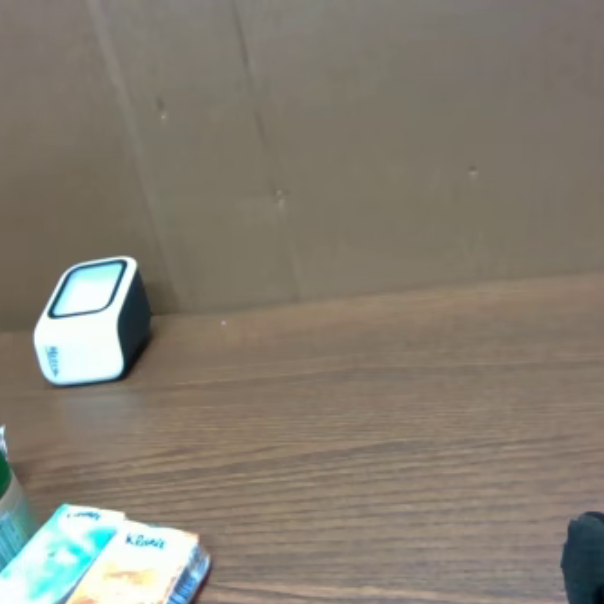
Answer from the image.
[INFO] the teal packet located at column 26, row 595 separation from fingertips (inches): 10.9
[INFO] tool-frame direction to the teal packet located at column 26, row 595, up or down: down
